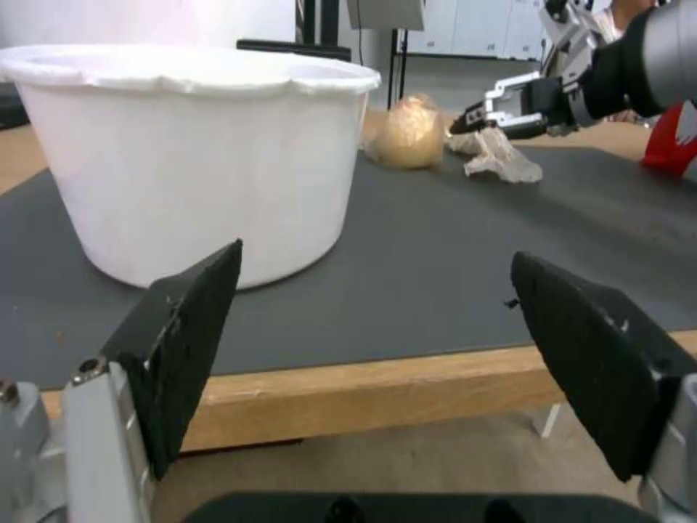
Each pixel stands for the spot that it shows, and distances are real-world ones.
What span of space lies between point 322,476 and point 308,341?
94.3 cm

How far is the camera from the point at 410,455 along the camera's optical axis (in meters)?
1.097

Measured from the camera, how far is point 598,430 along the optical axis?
3.49 inches

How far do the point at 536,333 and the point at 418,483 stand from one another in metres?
1.041

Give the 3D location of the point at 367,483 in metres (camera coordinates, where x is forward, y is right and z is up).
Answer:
(1.018, 0.056, -0.484)

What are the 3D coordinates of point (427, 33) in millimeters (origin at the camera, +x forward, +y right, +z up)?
(2718, 617, 1338)

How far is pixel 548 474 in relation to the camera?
107.0cm

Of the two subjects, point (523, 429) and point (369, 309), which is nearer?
point (369, 309)

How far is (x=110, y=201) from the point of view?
0.186 m

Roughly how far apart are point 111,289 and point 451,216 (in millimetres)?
273

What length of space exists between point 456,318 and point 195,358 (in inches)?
6.29

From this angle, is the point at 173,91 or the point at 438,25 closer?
the point at 173,91

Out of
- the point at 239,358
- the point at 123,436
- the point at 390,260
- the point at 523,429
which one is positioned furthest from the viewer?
the point at 523,429

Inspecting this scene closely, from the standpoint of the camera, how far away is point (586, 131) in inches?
29.29

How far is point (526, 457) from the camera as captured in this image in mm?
1116

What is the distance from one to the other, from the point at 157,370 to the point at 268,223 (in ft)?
0.425

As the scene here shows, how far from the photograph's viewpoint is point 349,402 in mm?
180

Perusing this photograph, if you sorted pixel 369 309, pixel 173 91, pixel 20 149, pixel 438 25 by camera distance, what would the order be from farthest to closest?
pixel 438 25 → pixel 20 149 → pixel 369 309 → pixel 173 91

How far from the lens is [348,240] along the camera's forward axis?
0.922ft

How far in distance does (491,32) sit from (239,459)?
2.958 m

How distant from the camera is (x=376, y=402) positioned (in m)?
0.181

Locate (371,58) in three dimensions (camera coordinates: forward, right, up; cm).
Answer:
(281.2, 18.8, 122.8)

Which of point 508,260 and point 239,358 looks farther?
point 508,260
